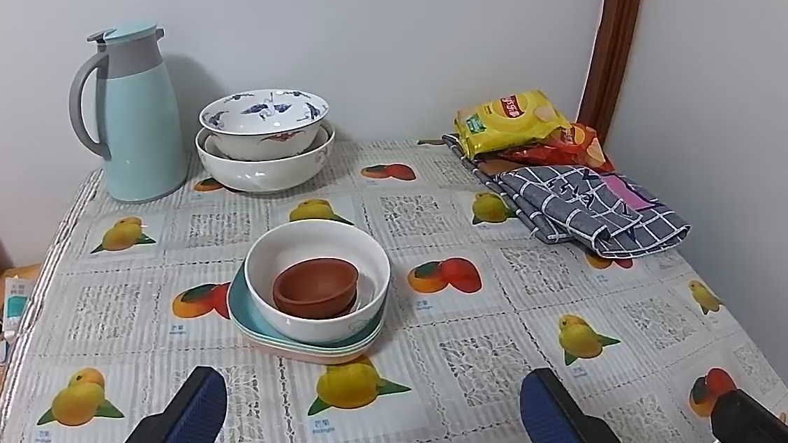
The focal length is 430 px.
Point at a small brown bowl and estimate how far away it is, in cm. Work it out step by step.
Pixel: (316, 284)
Edge pixels: (272, 289), (357, 289)
Apparent span = 357 − 272 = 85 px
True span ≈ 7.2 cm
Depth = focal length × true span ÷ apparent span = 430 × 7.2 ÷ 85 = 36.4 cm
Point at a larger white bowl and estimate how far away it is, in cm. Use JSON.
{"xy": [266, 167], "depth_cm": 50.5}
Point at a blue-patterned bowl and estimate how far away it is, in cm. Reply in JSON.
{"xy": [264, 121], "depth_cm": 62.8}
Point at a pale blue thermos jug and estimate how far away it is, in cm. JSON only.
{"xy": [133, 122], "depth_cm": 47.0}
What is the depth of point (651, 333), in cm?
41.8
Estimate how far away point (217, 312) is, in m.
0.400
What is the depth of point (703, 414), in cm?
32.7
